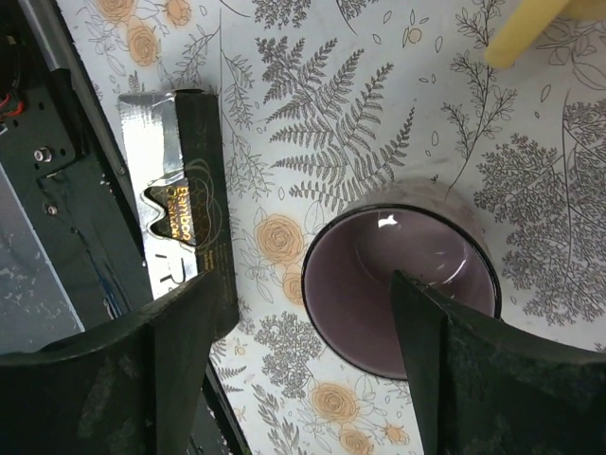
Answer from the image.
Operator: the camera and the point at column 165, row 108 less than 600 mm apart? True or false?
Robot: True
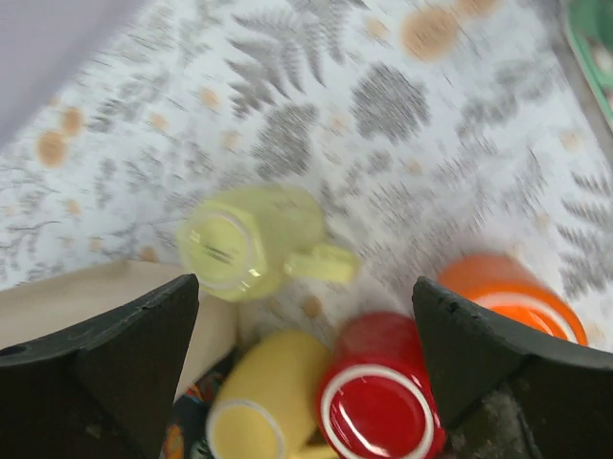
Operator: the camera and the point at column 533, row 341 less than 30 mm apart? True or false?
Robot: False
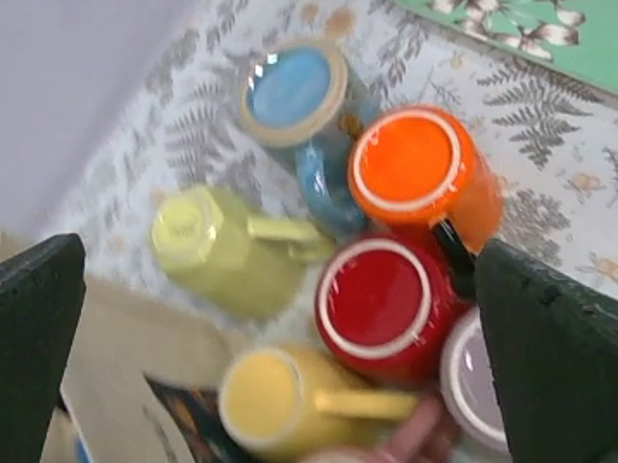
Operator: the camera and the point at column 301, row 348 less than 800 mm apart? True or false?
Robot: True
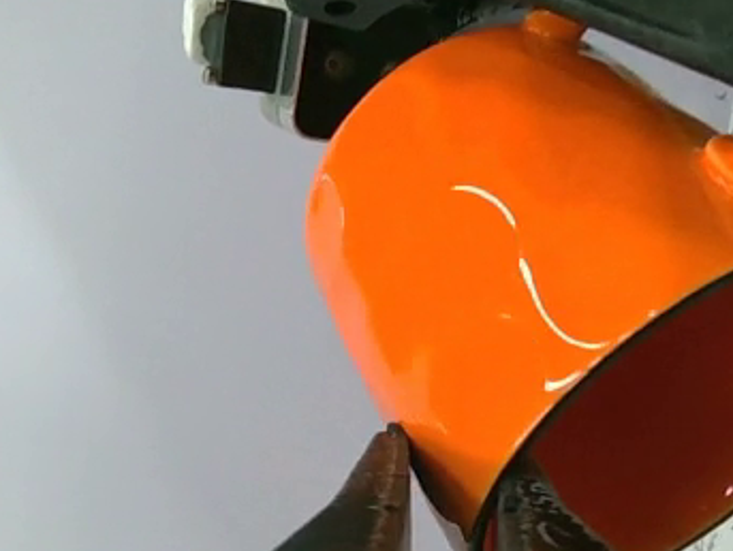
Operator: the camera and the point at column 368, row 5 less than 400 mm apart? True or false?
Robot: True
